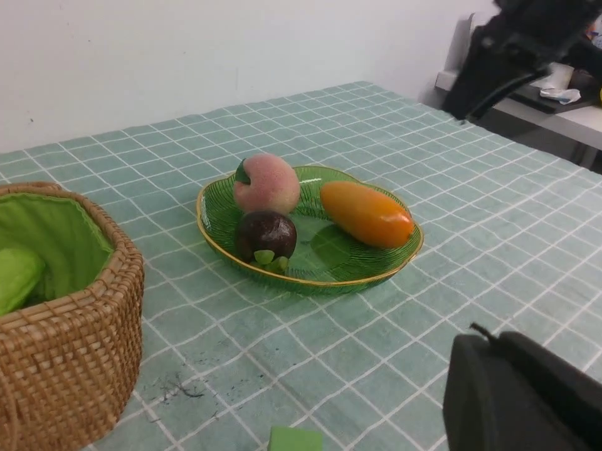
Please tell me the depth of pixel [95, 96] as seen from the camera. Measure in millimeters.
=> 795 millimeters
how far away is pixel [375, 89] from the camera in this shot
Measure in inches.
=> 47.4 inches
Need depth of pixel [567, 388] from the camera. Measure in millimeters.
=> 93 millimeters
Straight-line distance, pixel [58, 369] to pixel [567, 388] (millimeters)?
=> 303 millimeters
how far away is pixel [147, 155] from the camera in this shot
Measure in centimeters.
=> 80.0 centimeters
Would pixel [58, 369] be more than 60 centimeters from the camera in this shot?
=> No
